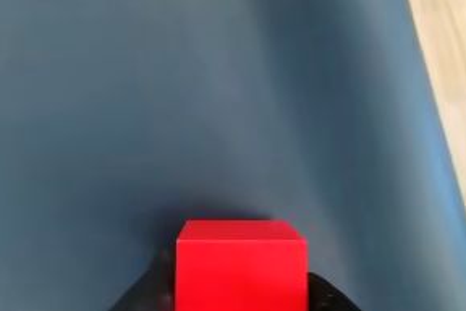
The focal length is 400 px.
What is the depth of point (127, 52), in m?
0.155
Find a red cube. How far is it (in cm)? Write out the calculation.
Location: (240, 282)
Edges: (175, 298), (306, 298)
Span in the image = 306 - 175 = 131 px
Actual span ≈ 3.8 cm
Depth = focal length × actual span / span in the image = 400 × 3.8 / 131 = 11.6 cm
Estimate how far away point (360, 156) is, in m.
0.167
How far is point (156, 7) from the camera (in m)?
0.158
